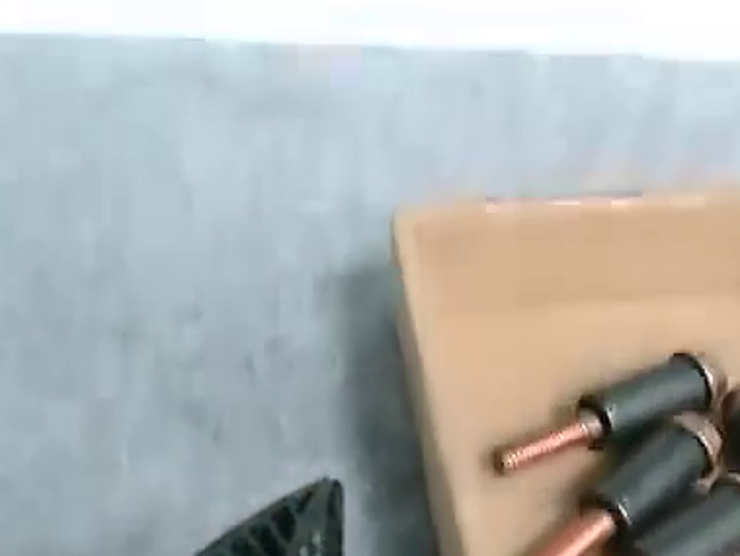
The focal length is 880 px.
> I need to know: is pixel 141,391 over 66 cm from the camera? (yes/no)
no
> Pixel 631,398 further away than pixel 412,158? (yes/no)
no
> Measure how far pixel 151,420 and pixel 18,14 are from each other. (in centimeters)
26.2 cm
